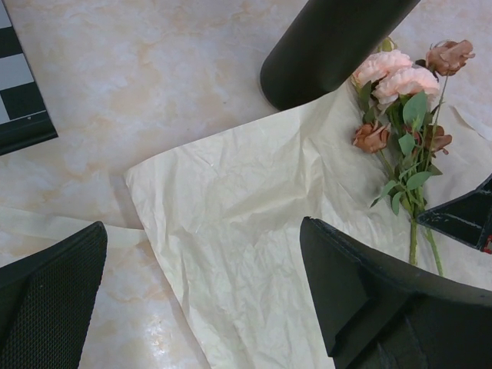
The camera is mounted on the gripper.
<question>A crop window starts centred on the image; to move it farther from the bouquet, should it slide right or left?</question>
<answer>Left.</answer>
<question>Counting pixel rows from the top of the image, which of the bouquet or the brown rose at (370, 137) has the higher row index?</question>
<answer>The brown rose.</answer>
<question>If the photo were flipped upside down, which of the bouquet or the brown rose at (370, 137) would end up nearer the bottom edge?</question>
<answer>The bouquet.</answer>
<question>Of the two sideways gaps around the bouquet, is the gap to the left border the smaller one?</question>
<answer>No.</answer>
